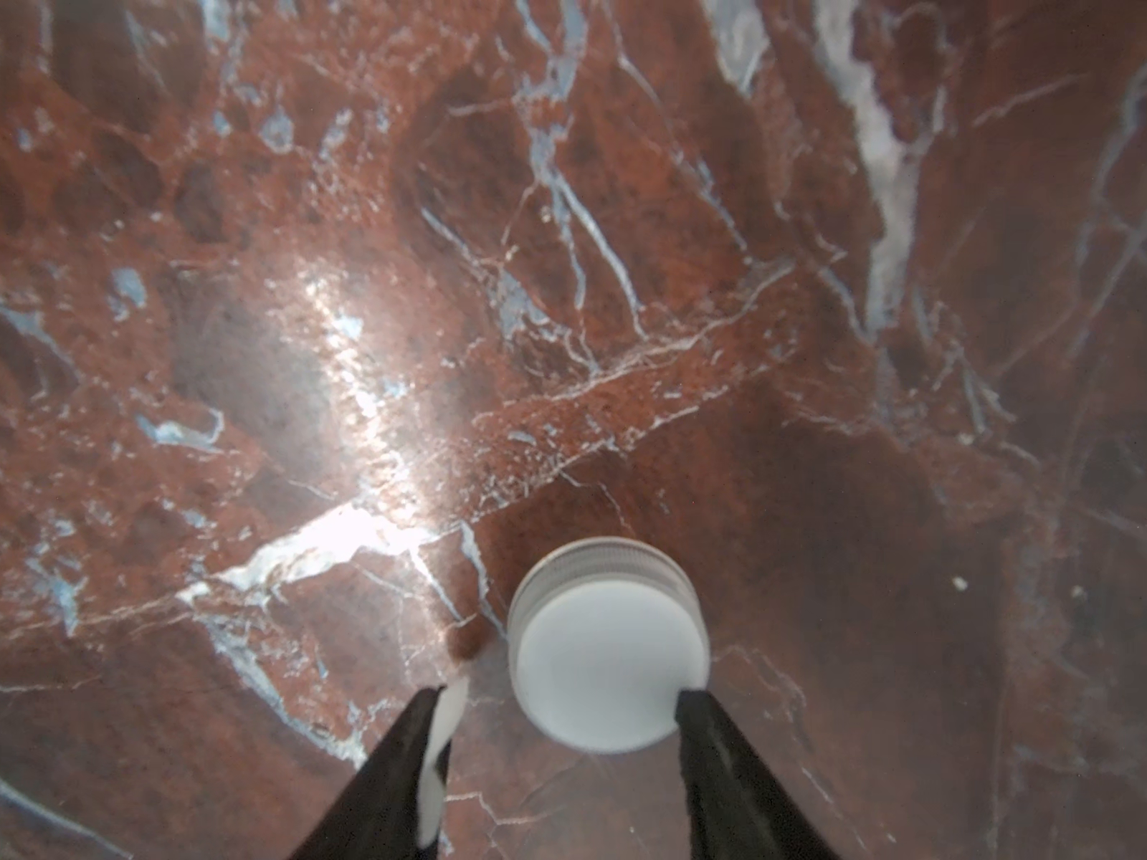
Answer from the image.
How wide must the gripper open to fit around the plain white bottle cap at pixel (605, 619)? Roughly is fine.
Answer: 4cm.
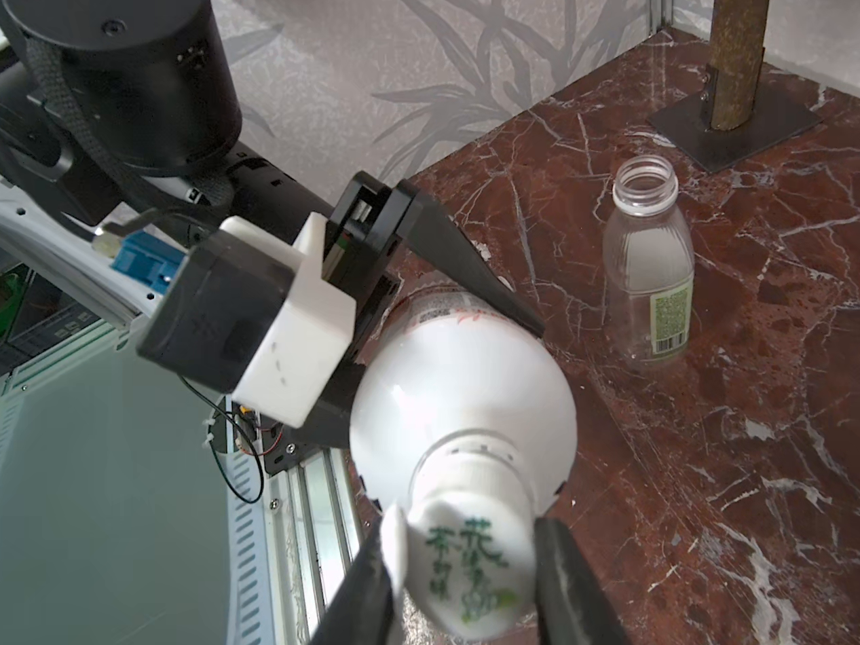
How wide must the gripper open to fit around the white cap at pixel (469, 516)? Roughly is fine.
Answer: 2cm.
